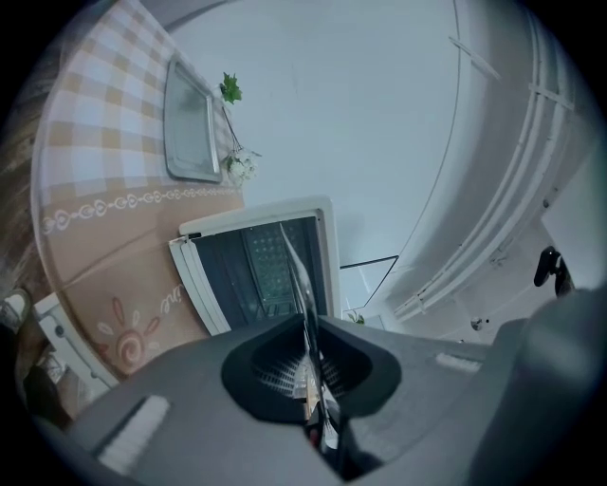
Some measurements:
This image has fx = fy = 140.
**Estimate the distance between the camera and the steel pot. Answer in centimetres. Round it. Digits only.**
steel pot not visible

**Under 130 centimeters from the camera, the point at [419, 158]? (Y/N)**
Y

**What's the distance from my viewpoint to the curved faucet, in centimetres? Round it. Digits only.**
not found

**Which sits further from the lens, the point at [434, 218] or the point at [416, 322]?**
point at [416, 322]

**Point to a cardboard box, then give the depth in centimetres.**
can't see any cardboard box

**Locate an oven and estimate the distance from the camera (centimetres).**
[322, 219], 20 centimeters

